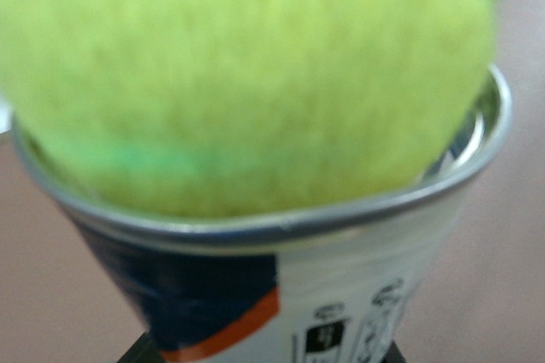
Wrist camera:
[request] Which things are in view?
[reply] A fuzzy yellow-green ball, a printed metal can and a plain surface
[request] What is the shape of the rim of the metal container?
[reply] Round, with a slight dent
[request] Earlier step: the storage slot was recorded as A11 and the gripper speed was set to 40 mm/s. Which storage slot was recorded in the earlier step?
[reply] The storage slot recorded in the earlier step was A11.
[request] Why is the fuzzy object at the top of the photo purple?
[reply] It is yellow-green, not purple.
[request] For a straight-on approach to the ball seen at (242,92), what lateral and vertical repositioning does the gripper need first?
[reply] It needs 6 millimetres left and 106 millimetres up.
